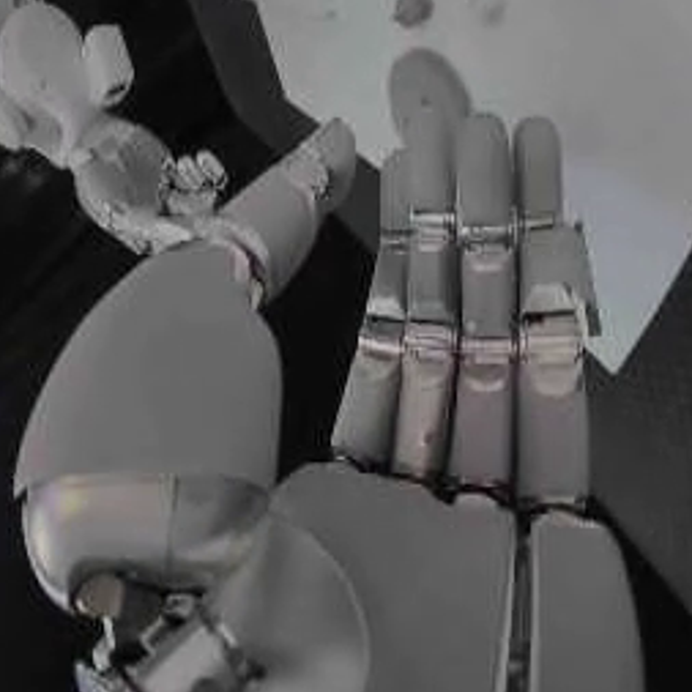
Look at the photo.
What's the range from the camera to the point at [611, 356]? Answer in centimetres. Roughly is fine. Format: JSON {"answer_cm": 19}
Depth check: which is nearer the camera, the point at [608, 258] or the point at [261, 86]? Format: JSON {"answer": "point at [608, 258]"}
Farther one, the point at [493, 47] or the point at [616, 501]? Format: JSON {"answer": "point at [616, 501]"}
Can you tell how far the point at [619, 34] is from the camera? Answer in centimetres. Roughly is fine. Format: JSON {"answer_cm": 9}
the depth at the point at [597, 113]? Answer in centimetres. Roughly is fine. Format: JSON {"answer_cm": 12}
